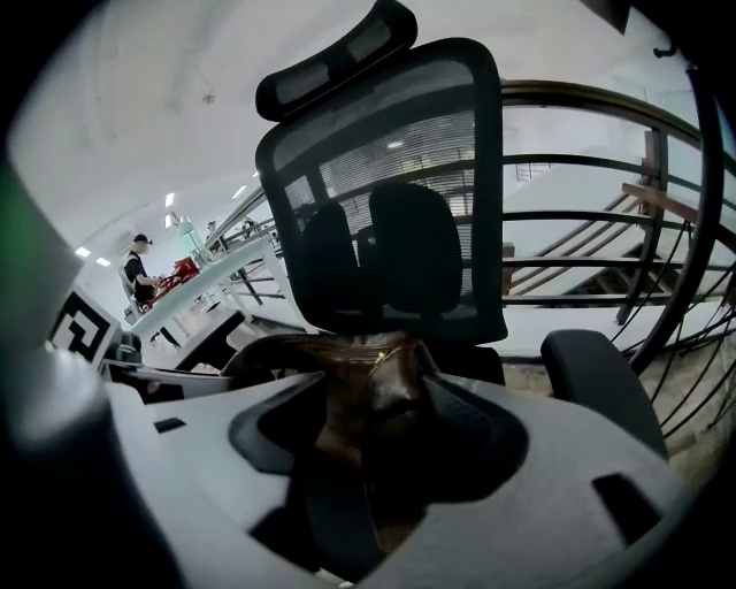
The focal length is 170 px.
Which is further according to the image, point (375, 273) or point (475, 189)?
point (375, 273)

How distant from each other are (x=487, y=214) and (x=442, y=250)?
0.082 m

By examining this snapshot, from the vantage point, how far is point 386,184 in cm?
24.9

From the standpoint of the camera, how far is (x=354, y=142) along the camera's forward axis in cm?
24.3

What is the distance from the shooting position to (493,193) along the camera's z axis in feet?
0.607

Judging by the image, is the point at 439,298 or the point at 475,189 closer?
the point at 475,189

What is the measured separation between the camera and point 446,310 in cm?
28.8

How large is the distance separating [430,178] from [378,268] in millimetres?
169

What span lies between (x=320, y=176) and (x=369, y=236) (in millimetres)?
157

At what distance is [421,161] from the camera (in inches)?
8.44

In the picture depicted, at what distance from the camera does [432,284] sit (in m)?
0.277

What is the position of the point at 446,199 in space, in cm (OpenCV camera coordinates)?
(11.0, -12.8, 21.9)

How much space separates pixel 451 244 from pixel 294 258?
32.8cm

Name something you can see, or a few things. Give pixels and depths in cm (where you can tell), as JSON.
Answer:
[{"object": "backrest", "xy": [391, 184], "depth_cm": 24.6}, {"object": "bag", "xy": [370, 381]}]

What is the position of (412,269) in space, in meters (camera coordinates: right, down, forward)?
(0.071, -0.033, 0.283)

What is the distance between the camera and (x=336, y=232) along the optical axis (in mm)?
319

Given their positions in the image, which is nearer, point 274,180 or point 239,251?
point 274,180

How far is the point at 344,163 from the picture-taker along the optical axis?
26.5 cm
